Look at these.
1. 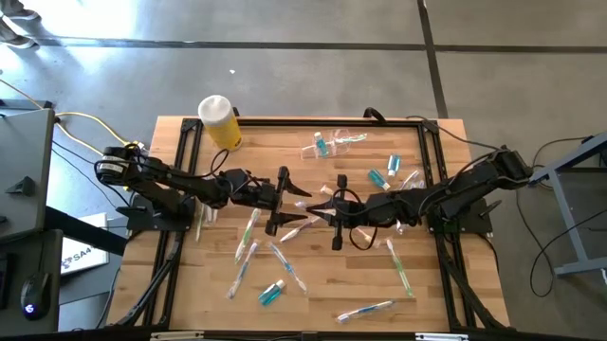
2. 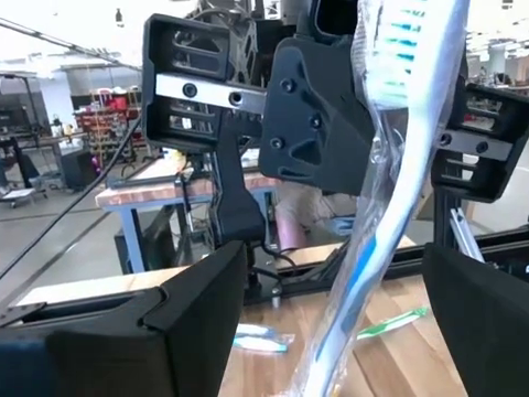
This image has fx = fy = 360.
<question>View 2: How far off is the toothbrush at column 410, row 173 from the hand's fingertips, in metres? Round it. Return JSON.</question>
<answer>{"estimate_m": 0.04}</answer>
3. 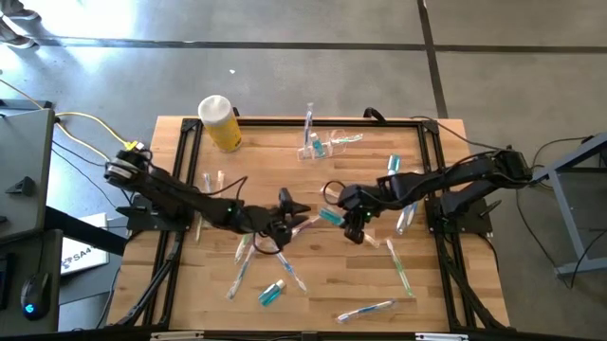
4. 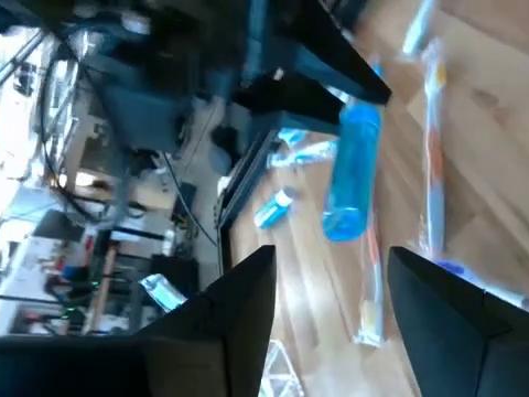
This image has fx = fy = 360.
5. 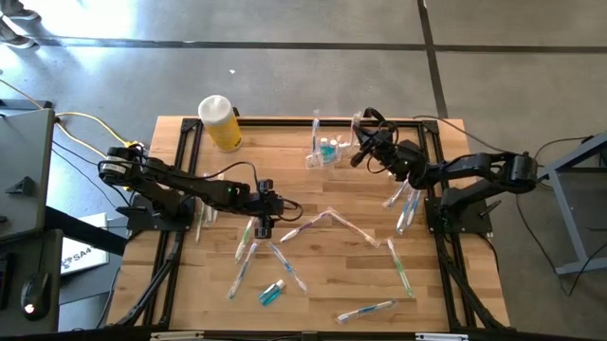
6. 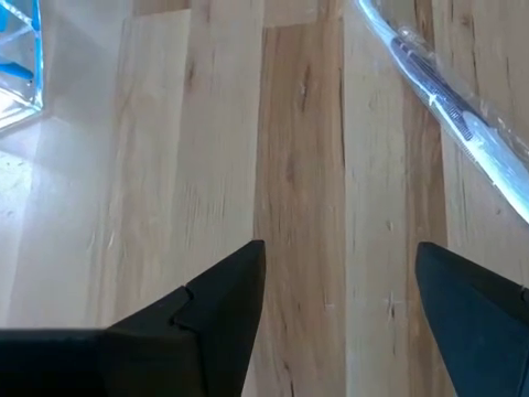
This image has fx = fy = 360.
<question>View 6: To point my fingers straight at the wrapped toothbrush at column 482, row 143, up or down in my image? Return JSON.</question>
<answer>{"estimate": "up"}</answer>
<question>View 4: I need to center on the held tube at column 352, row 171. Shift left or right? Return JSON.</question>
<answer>{"estimate": "right"}</answer>
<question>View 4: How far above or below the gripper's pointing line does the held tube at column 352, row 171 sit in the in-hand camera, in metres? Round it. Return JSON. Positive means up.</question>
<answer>{"up_m": 0.01}</answer>
